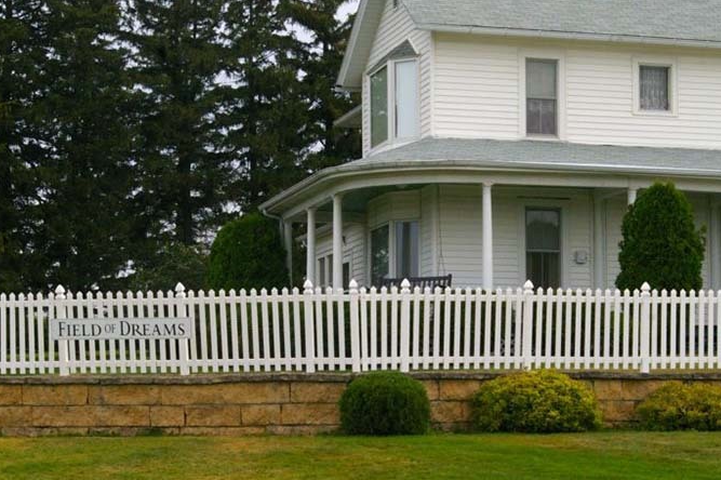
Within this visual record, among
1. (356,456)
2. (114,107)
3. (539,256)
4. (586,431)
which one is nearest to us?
(356,456)

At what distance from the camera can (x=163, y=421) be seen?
16.4 m

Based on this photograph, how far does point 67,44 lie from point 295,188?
734 inches

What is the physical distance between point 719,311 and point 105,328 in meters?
7.23

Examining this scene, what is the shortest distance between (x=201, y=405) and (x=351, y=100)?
31336 mm

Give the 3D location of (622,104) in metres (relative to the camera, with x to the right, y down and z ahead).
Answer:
(4.59, -2.38, 25.62)

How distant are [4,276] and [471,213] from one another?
18.9 m

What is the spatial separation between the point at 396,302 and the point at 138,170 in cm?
2892

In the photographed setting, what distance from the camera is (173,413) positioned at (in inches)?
645

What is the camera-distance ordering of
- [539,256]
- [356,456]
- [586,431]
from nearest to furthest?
[356,456], [586,431], [539,256]

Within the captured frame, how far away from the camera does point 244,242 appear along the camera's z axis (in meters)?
27.4

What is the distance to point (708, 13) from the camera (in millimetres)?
27107

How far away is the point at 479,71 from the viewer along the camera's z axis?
82.6 feet

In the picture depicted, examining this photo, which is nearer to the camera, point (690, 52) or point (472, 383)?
point (472, 383)

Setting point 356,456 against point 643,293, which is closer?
point 356,456

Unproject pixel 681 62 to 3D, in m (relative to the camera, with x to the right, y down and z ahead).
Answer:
(5.72, -3.17, 25.98)

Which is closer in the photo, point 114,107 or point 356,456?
point 356,456

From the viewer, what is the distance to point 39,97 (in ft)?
139

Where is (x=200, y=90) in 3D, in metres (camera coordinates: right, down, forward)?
(-4.99, -4.68, 46.21)

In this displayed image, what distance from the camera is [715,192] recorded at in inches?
947

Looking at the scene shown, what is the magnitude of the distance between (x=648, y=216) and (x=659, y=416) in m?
5.51

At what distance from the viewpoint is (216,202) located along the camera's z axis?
1813 inches

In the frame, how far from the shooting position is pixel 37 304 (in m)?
17.0
